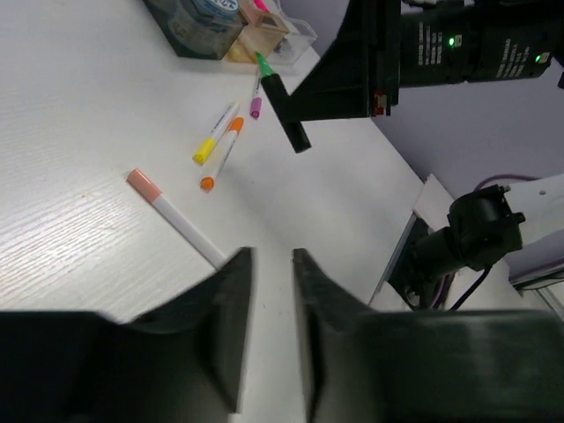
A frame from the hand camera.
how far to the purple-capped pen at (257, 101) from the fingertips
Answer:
The fingertips are 13.8 in from the purple-capped pen at (257, 101).
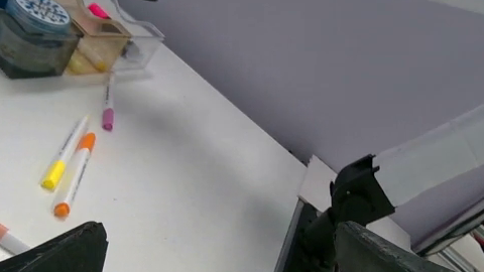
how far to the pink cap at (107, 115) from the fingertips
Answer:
The fingertips are 15.2 in from the pink cap at (107, 115).
